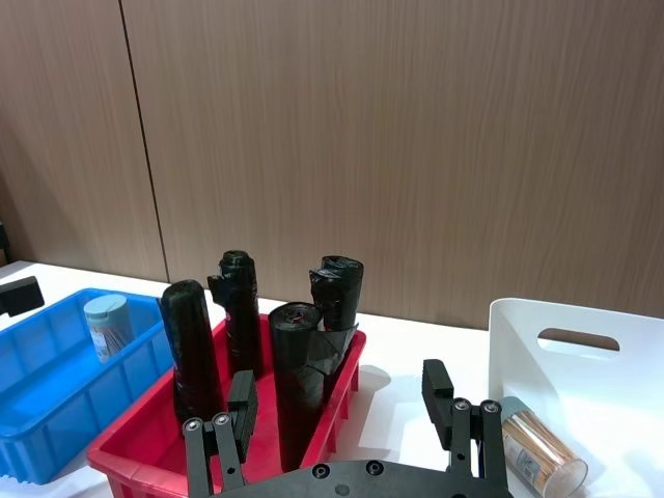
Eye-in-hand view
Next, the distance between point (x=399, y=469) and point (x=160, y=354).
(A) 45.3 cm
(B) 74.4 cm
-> (A) 45.3 cm
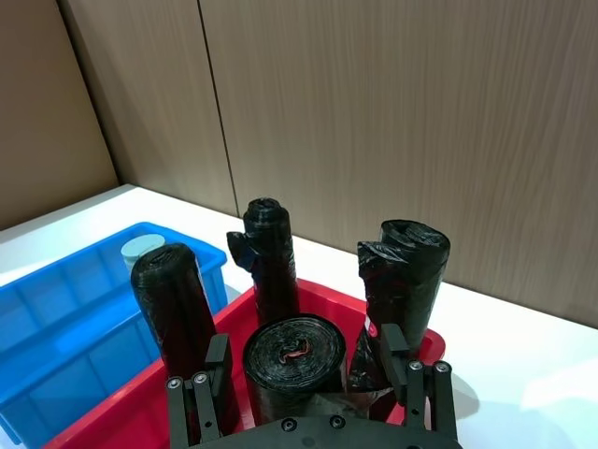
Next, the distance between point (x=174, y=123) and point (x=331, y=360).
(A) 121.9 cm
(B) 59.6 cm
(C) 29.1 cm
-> (B) 59.6 cm
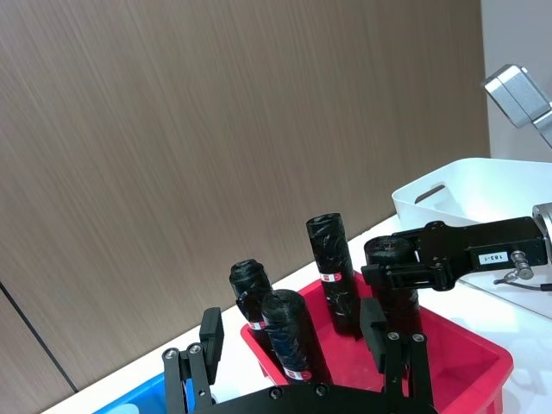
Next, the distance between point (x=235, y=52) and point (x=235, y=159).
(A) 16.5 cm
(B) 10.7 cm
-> (A) 16.5 cm
